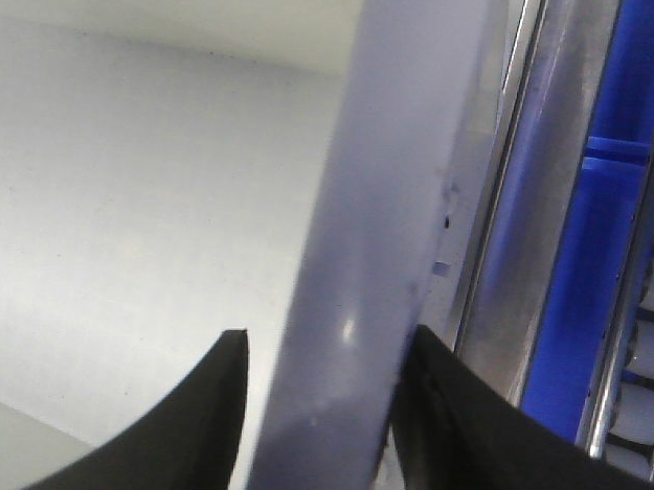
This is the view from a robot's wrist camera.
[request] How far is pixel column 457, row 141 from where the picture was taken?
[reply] About 0.075 m from the camera.
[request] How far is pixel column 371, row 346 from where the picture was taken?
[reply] About 0.081 m from the camera.
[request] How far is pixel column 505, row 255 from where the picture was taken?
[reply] About 0.251 m from the camera.
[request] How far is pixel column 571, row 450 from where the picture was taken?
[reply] About 0.079 m from the camera.
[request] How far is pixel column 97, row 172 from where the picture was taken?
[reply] About 0.321 m from the camera.
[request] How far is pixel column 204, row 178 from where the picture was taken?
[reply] About 0.296 m from the camera.
